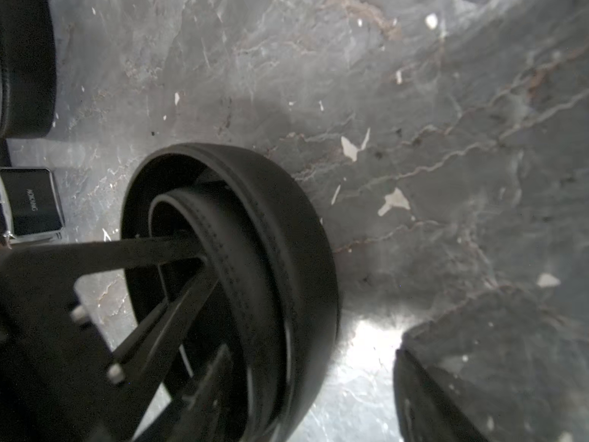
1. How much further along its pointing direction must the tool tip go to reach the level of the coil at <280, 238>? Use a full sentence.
The gripper's remaining advance to be level with the coil at <280, 238> is 1.2 cm.
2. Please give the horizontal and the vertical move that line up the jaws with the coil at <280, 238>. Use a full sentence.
The horizontal and vertical correction to target the coil at <280, 238> is 1.3 cm left and 4.2 cm up.
